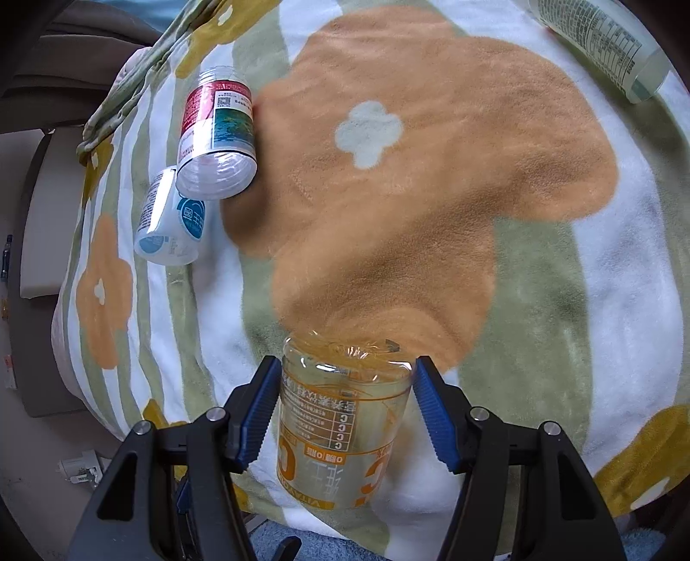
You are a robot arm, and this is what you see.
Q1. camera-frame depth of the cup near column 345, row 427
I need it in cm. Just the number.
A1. 9.0

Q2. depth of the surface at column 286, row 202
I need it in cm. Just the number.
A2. 16.8

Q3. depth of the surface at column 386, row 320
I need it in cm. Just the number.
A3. 13.8

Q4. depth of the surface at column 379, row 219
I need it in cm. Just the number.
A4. 13.4

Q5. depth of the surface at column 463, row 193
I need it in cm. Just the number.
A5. 11.0

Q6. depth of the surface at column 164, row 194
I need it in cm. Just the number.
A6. 16.4

